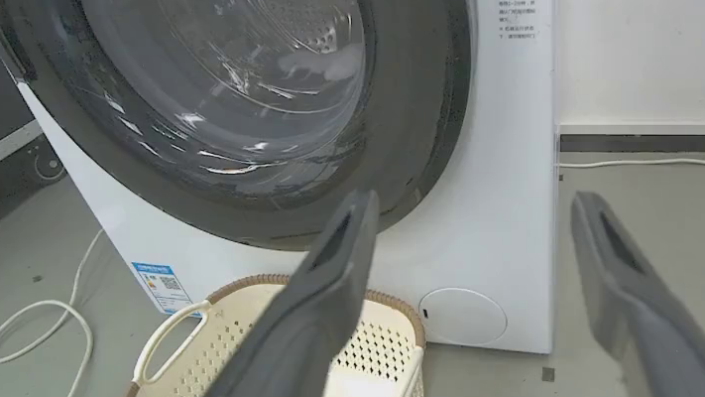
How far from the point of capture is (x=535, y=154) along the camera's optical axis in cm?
43.1

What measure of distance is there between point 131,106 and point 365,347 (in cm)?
39.4

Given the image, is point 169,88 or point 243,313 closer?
point 169,88

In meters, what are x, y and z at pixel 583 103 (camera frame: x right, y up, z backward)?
(0.465, 0.193, -0.914)

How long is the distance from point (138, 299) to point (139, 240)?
0.252 m

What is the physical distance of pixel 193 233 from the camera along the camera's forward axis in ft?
2.268

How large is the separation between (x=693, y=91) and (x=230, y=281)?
87.4 centimetres

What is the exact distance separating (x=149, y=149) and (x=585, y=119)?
2.571 ft

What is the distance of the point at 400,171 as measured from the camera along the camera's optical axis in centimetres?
44.4

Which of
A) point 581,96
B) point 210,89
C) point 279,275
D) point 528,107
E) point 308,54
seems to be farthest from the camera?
point 581,96

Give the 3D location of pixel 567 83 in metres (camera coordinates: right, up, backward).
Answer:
(0.421, 0.228, -0.895)

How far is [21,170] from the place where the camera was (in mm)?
1449

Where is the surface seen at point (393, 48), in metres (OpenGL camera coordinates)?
(0.032, 0.121, -0.388)

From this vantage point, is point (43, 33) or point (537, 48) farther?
point (43, 33)

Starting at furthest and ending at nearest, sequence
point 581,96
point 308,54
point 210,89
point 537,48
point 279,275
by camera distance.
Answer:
point 581,96 > point 279,275 > point 210,89 > point 308,54 > point 537,48

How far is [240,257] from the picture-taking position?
688 millimetres

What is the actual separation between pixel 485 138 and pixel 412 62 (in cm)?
11.0

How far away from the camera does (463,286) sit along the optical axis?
0.574m

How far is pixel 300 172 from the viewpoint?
0.517 metres

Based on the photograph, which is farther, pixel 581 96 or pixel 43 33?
pixel 581 96

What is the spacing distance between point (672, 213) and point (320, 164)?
0.655 metres

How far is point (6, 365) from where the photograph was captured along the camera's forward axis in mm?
899

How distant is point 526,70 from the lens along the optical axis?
0.388 m
